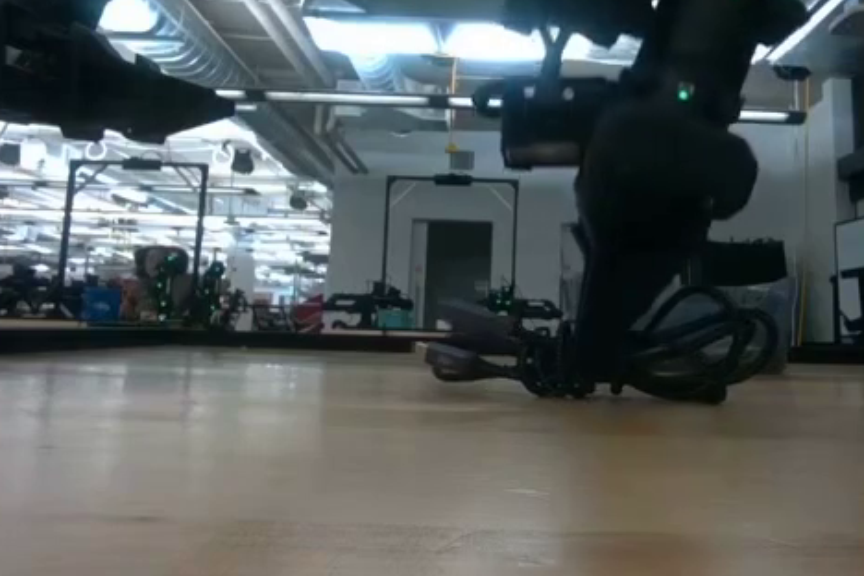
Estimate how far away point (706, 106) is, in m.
0.29
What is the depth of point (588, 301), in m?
0.28
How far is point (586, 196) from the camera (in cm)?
26.1
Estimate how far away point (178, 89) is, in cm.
37.4
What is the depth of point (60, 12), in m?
0.38
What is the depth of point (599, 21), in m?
0.30
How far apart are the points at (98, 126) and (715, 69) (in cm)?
35.4
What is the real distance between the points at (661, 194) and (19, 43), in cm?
35.5
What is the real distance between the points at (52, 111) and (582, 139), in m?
0.33
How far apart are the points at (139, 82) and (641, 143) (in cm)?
31.7
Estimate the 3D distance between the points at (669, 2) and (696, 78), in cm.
4.7
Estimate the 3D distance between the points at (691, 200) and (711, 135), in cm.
4.3
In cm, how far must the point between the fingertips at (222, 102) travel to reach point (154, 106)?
4.2
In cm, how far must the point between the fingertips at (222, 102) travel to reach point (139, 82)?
4.8
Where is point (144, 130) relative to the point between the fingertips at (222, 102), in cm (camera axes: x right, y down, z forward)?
-6.1, 1.5, 1.5
